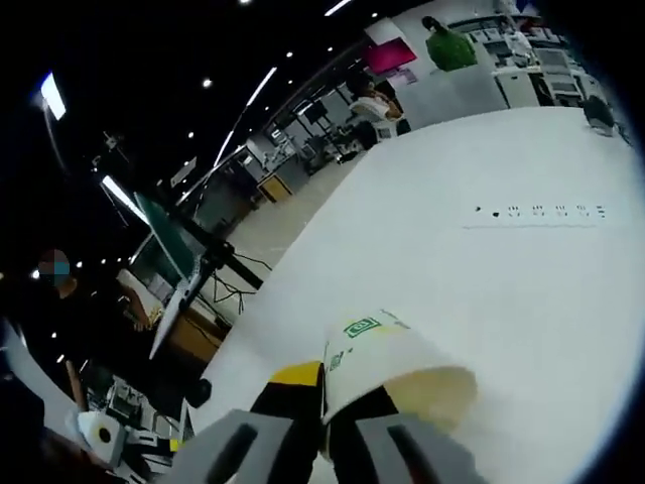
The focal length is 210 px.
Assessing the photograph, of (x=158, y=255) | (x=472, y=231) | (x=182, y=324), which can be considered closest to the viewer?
(x=472, y=231)

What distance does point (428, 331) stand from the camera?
0.205 m

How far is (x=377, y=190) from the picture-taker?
0.527 m

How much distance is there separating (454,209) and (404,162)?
0.317m

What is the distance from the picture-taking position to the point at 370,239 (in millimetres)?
395

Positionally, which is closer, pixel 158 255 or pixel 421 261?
pixel 421 261

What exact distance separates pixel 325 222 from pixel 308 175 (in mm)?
4456

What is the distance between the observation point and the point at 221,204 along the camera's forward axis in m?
4.999

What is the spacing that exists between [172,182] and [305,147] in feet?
10.658

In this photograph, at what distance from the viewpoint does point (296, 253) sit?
554mm

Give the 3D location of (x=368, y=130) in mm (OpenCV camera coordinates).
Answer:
(813, -2349, 3277)

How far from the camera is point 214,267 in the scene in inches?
20.08

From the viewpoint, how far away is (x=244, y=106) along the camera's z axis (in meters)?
3.344

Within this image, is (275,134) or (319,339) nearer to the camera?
(319,339)

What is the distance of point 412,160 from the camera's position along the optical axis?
52.4 cm

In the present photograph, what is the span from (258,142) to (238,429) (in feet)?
19.840

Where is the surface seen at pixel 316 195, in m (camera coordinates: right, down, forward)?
(-0.109, -1.060, 3.367)

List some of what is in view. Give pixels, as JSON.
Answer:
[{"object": "paper cup", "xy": [388, 371]}]
